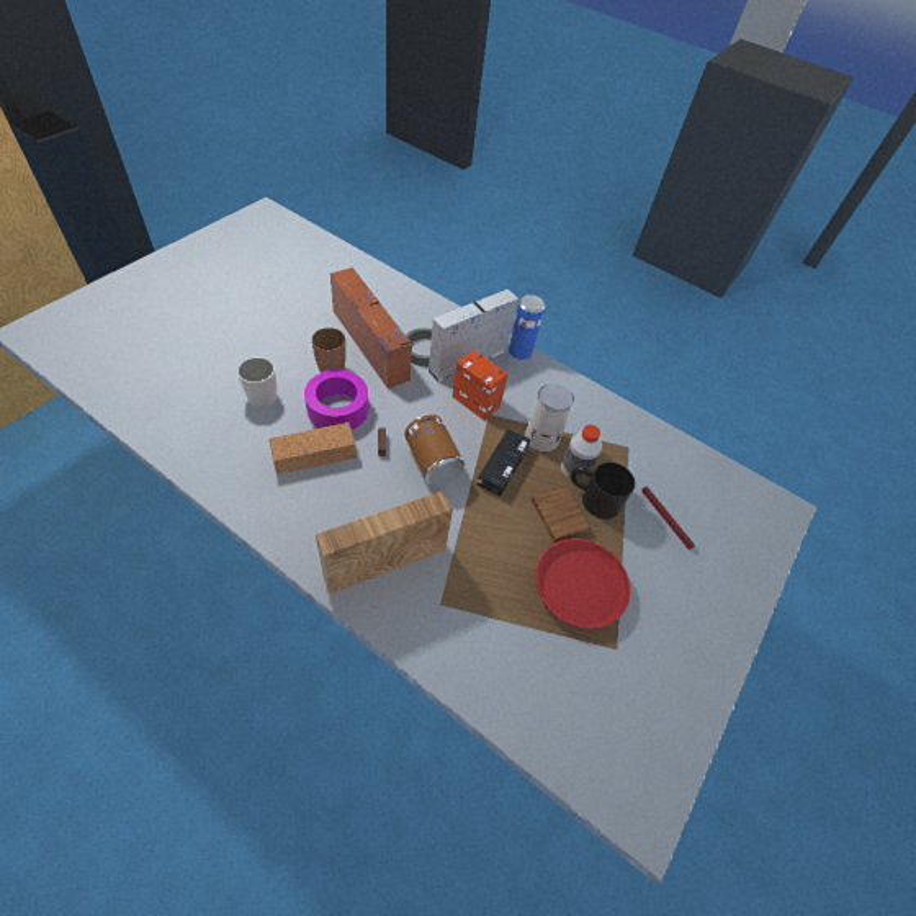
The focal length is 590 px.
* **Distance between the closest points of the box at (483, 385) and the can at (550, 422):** 74mm
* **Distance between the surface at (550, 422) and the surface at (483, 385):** 142mm
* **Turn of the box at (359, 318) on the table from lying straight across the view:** 58 degrees
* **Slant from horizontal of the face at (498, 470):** 0 degrees
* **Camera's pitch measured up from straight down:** 37 degrees
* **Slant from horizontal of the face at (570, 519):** 0 degrees
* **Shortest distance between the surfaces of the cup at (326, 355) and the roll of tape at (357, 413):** 11mm
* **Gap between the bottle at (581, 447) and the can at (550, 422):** 26mm
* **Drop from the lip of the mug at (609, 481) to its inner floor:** 69mm
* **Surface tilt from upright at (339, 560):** 1 degree
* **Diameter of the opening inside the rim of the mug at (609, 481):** 69mm
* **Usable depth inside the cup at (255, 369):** 70mm
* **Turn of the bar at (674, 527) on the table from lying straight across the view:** 62 degrees
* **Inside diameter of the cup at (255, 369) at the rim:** 60mm
